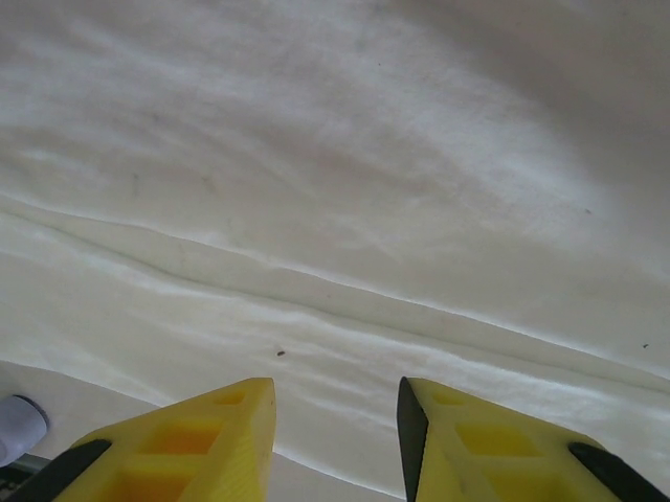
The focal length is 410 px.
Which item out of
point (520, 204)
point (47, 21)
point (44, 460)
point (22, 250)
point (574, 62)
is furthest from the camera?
point (44, 460)

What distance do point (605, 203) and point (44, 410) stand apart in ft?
1.198

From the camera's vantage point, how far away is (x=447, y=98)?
0.141 meters

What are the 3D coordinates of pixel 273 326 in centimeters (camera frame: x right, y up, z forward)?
(-2.9, -3.7, 20.3)

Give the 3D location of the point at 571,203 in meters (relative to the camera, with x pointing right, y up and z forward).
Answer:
(0.084, 0.017, 0.144)

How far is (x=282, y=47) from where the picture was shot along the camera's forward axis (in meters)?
0.149

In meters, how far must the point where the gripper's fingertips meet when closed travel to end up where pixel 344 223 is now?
0.089

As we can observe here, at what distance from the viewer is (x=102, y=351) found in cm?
24.8

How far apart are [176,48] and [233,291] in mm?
108

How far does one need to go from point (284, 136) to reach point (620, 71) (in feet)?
0.374

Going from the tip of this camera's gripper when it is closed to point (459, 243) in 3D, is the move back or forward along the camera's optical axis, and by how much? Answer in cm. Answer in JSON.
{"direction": "forward", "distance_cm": 6.7}

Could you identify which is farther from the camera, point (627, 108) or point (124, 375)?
point (124, 375)

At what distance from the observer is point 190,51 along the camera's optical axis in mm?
159

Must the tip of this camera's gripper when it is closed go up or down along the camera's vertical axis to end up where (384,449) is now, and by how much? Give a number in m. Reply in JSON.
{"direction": "down", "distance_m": 0.071}

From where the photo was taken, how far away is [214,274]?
200 millimetres

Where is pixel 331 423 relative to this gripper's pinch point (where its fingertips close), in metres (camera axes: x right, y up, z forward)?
(-0.002, -0.059, 0.126)

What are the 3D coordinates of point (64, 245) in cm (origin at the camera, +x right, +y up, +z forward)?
(-14.5, 0.3, 22.0)

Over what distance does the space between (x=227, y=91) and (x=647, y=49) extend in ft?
0.461

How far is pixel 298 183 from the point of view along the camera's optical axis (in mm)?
169

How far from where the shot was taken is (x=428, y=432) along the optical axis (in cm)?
6.7

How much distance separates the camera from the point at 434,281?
0.558 feet

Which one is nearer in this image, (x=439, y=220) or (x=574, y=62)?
(x=574, y=62)

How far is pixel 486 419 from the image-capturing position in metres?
0.070

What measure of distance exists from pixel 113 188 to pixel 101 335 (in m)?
0.098

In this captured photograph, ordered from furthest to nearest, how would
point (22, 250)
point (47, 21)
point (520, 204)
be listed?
point (22, 250) → point (47, 21) → point (520, 204)

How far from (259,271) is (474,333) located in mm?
99

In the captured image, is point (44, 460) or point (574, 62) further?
point (44, 460)
